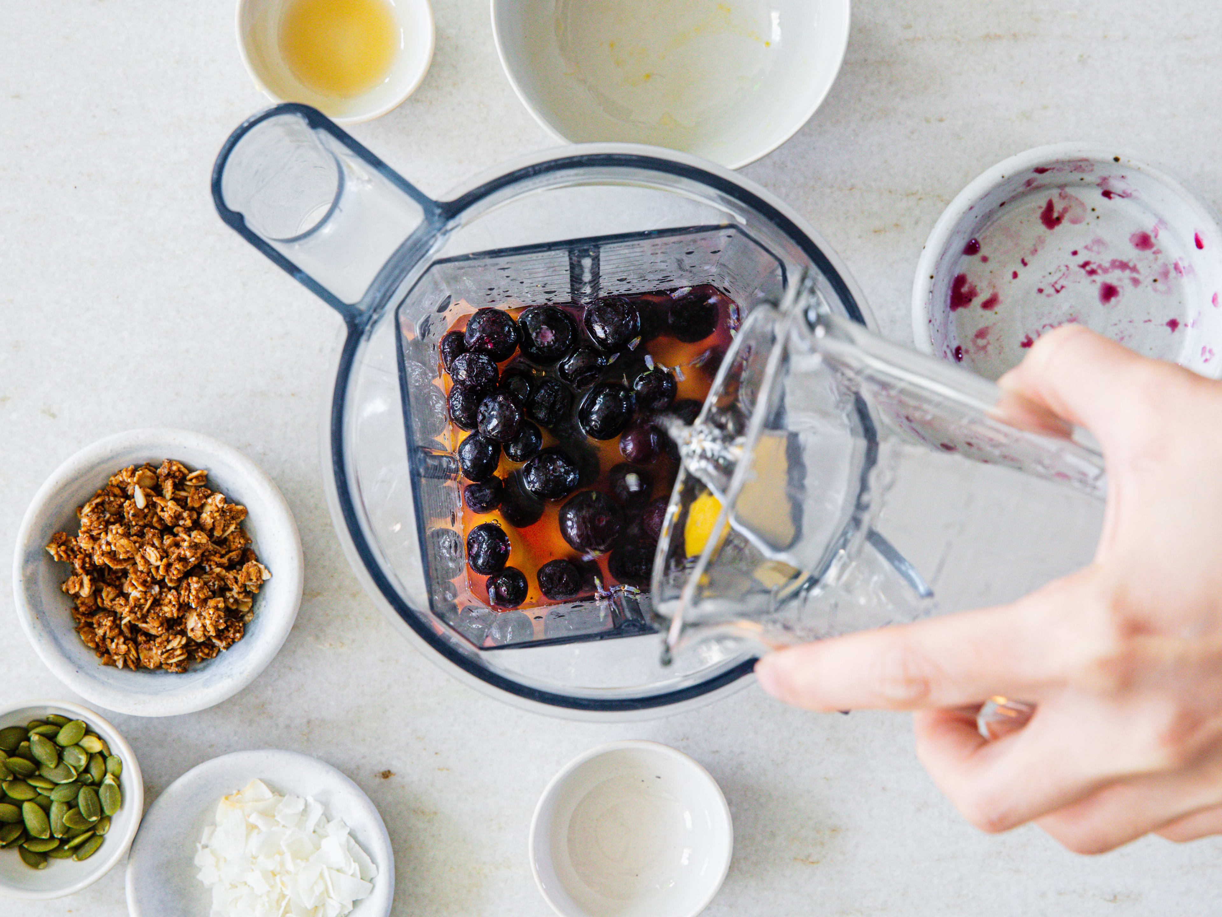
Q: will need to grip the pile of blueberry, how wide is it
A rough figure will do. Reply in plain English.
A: Around 12 centimeters, I'd say.
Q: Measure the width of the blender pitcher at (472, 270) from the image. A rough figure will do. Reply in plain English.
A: The blender pitcher at (472, 270): about 18 centimeters.
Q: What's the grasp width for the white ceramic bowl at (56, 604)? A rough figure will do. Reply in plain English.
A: Best guess: 11 centimeters.
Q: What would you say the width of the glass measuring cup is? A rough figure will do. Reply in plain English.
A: I'd say 10 centimeters.
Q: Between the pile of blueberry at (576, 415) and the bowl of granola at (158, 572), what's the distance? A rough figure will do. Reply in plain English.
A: Just about 17 centimeters.
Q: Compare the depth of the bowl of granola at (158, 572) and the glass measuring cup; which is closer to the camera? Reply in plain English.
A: Pretty sure it's the glass measuring cup.
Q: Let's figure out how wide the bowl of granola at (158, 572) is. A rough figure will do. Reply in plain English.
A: I'd put it at 11 centimeters.
